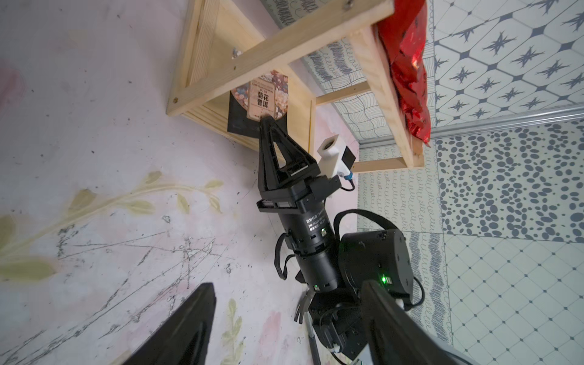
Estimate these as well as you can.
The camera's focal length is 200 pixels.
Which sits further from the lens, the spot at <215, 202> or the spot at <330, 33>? Ranking the spot at <330, 33> and the spot at <215, 202> by depth, the farther comes out as the spot at <215, 202>.
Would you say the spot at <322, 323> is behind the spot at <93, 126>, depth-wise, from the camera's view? yes
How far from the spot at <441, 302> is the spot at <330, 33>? Going straight from the spot at <330, 33> to the spot at <441, 302> covers 803 mm.
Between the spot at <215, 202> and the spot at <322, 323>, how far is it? The spot at <322, 323> and the spot at <215, 202> are 193 mm apart.
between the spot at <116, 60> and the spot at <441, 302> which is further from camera Seen from the camera, of the spot at <116, 60> and the spot at <441, 302> the further one is the spot at <441, 302>.
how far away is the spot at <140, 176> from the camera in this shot The depth of the spot at <140, 176> is 207 mm.
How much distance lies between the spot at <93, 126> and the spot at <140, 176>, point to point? The spot at <93, 126> and the spot at <140, 176> sit about 54 mm from each other.
